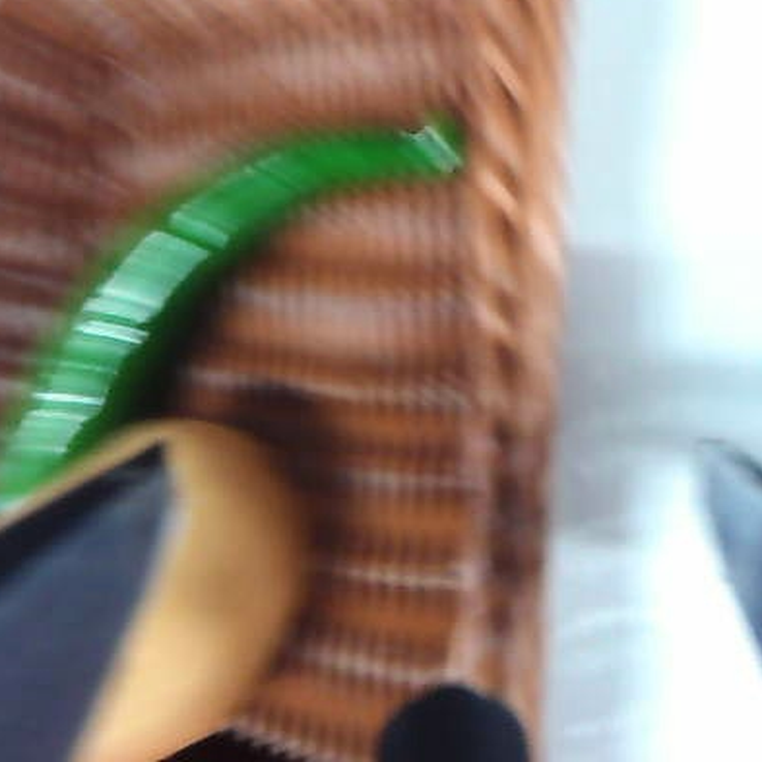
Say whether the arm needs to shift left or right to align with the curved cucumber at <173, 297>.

left

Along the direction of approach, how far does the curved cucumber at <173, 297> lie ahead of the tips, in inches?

4.2 inches

